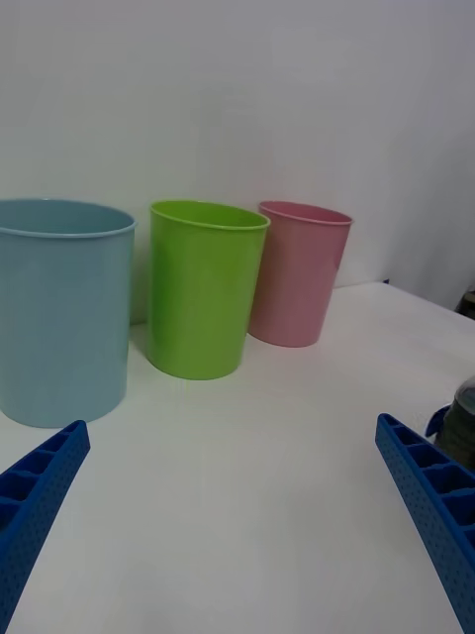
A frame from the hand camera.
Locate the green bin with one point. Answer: (203, 292)
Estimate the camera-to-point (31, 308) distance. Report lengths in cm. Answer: ~35.4cm
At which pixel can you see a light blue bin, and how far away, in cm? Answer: (59, 317), 36.3cm
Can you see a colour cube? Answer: No
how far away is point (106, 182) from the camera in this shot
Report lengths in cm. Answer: ~51.9cm
